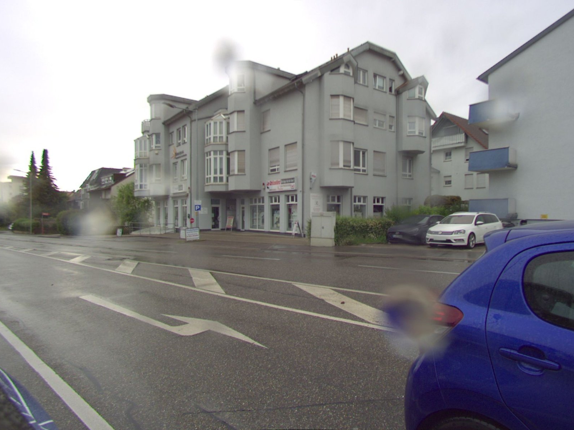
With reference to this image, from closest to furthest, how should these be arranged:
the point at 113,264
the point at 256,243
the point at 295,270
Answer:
the point at 295,270, the point at 113,264, the point at 256,243

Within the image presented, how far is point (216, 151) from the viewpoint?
27.4m

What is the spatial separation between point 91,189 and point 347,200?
6597 cm

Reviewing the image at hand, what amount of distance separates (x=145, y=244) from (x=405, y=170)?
22.2m

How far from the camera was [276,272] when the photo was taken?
9.63m

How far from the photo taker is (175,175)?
3252 centimetres

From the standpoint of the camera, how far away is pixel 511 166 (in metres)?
18.5

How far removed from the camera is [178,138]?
31.7m

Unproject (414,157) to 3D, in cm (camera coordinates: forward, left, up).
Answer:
(2834, -1022, 446)

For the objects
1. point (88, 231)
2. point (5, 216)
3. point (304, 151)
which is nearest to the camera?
point (304, 151)

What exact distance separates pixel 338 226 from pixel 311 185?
604 centimetres

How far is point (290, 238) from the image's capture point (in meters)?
22.5

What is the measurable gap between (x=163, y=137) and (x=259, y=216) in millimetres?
12845

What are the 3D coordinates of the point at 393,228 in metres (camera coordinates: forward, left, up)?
(16.32, -4.89, -0.61)

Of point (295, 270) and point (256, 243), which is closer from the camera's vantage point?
point (295, 270)

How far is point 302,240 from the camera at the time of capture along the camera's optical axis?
2082 cm

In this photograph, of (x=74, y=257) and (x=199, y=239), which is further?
(x=199, y=239)

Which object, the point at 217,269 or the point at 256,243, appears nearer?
the point at 217,269

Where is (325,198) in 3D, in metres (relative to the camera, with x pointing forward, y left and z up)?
(22.81, -2.45, 1.01)

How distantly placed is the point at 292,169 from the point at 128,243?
1253 cm

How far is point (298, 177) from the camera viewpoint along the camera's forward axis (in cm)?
2245

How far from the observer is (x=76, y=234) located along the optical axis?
40.1 metres

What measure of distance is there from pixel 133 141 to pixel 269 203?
18.1 meters
